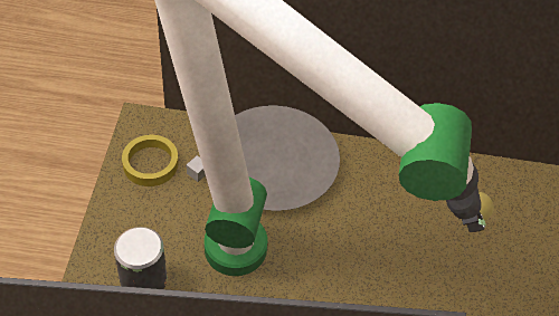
| lens-to-plate at <287, 154> distance | 1.6 meters |
| lens-to-can at <141, 259> distance | 1.3 meters |
| measured distance point <280, 53> to point <233, 246> | 0.5 meters |
| farther from viewpoint point <238, 298> vs point <457, 199> | point <457, 199> |
| point <286, 42> camera depth | 1.0 meters |
| distance the can at <141, 259> to the plate at <287, 154> | 0.4 meters |
